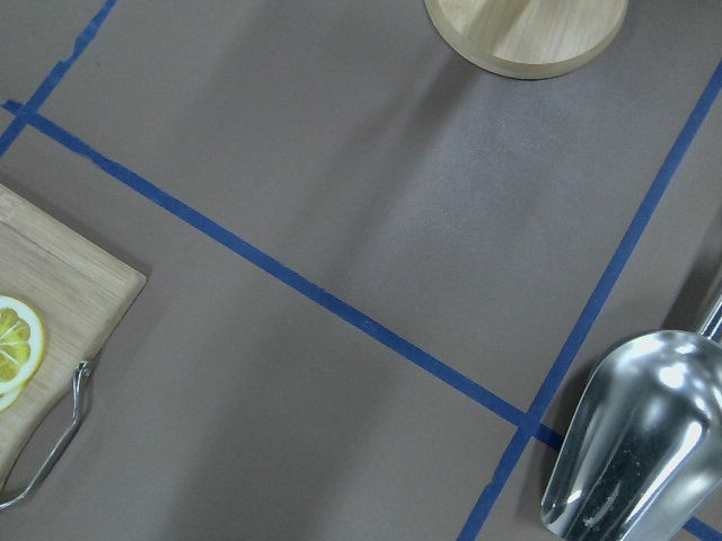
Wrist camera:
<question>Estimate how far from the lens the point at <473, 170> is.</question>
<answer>36.0 cm.</answer>
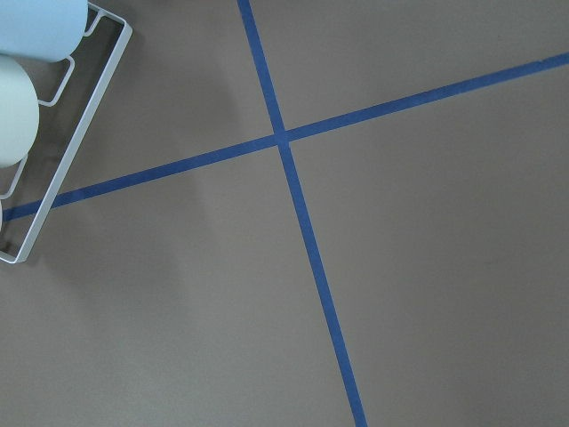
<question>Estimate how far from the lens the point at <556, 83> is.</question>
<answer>35.7 cm.</answer>
